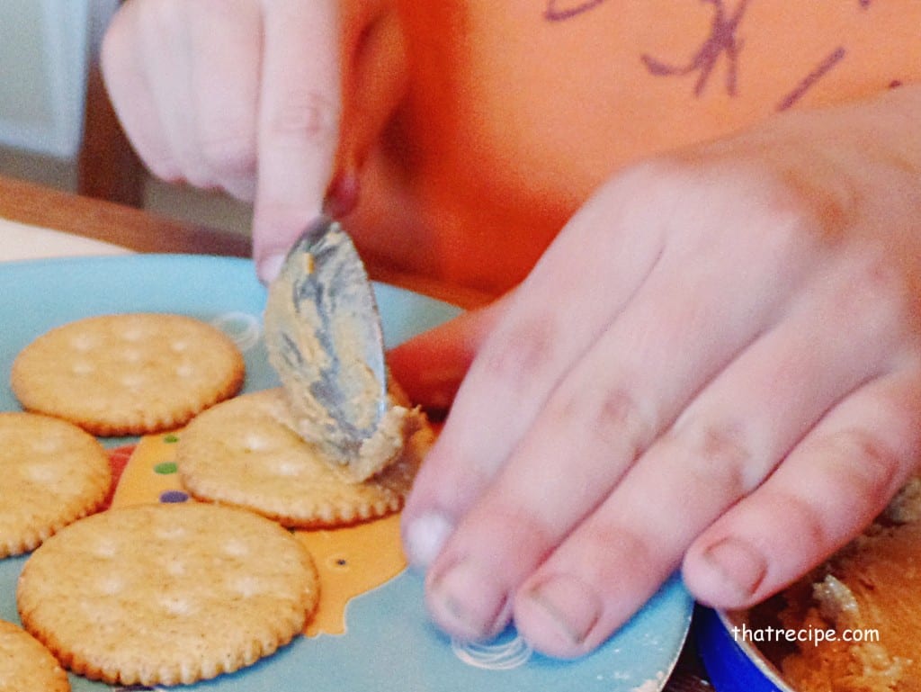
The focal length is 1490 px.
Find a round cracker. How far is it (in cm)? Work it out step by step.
Location: (282, 467)
Edge pixels: (180, 441), (405, 497)
Size in the image = √((405 - 180)² + (497 - 441)²) = 232 px
Actual size ≈ 4.5 cm
Distance = focal length × actual size / size in the image = 1490 × 4.5 / 232 = 28.9 cm
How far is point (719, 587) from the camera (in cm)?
22.5
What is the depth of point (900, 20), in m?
0.328
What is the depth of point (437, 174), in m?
0.394
